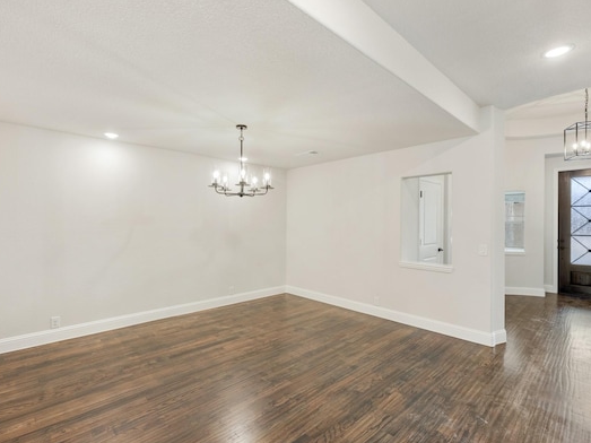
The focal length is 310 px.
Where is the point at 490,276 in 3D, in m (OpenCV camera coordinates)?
(2.41, 0.67, 3.85)

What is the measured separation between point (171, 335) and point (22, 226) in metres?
2.22

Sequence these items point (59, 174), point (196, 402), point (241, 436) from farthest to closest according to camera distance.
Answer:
1. point (59, 174)
2. point (196, 402)
3. point (241, 436)

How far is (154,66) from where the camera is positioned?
2258 mm

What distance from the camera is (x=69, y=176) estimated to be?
3.95m

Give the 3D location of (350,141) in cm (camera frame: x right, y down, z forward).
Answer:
(79, -114, 441)

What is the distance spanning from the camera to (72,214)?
13.0 feet

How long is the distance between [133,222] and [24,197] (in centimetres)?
126

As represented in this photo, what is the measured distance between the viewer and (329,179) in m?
5.82

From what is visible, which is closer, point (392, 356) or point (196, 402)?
point (196, 402)

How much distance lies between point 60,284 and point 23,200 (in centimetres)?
111

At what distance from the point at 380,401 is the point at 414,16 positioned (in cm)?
299

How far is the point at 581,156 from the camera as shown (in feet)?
17.4

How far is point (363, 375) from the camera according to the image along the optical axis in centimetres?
307

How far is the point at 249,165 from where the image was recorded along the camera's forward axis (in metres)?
5.96

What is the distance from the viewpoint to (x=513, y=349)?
376 cm

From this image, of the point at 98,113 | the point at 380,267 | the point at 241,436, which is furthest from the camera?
the point at 380,267

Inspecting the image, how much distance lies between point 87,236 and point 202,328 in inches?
78.5

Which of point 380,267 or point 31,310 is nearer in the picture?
point 31,310

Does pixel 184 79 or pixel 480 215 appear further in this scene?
pixel 480 215

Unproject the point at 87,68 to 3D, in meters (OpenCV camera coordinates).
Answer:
(-1.58, -1.16, 2.30)

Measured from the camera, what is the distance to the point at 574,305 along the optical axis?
222 inches

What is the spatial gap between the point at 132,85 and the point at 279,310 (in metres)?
3.94
